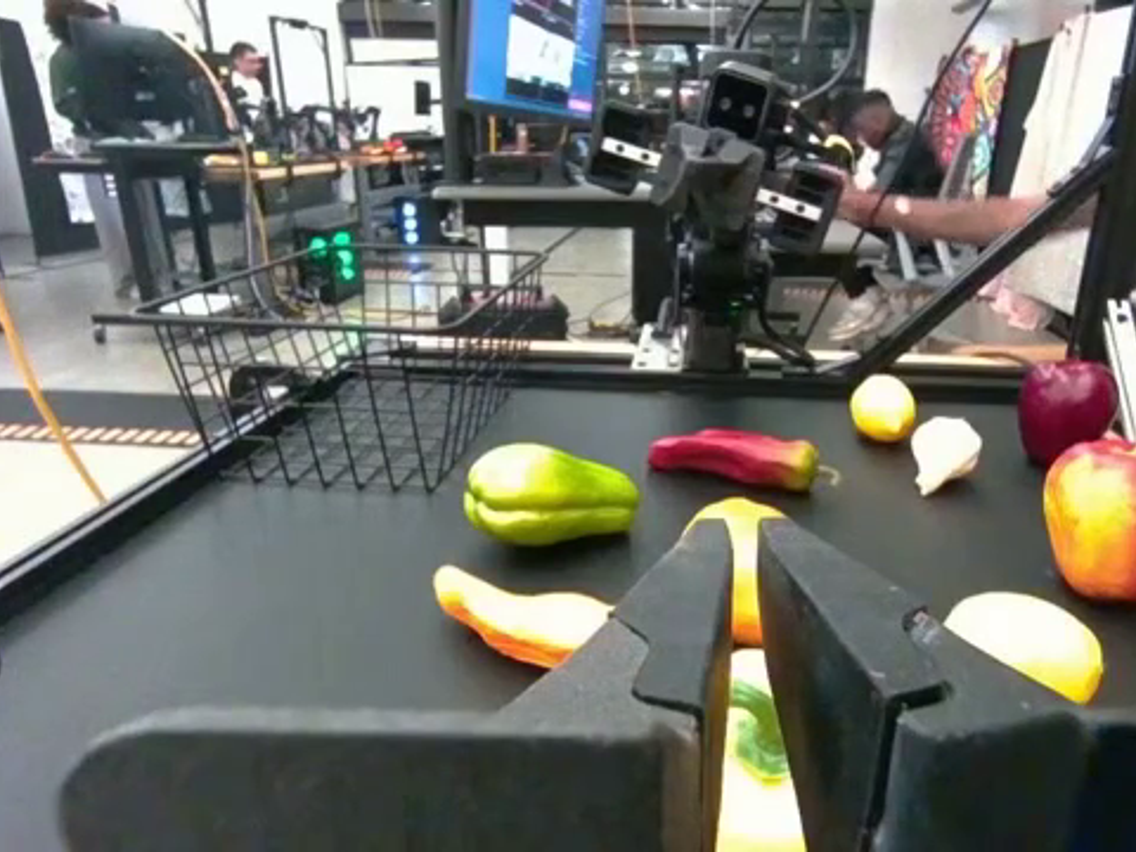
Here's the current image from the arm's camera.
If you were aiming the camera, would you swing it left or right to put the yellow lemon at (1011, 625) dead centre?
right
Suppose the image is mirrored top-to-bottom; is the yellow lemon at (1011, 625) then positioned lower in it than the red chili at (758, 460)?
no
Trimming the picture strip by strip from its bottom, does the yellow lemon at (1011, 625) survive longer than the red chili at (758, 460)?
no
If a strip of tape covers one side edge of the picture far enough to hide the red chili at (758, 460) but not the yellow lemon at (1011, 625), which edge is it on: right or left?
left
